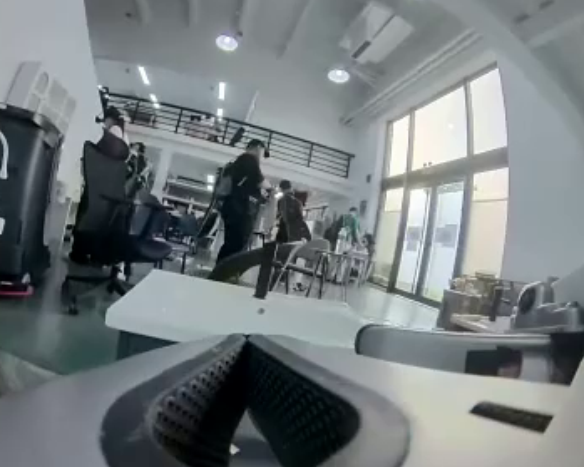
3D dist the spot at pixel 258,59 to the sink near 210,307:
22.9 ft
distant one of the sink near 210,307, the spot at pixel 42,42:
the spot at pixel 42,42
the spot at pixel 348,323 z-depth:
2.4 ft
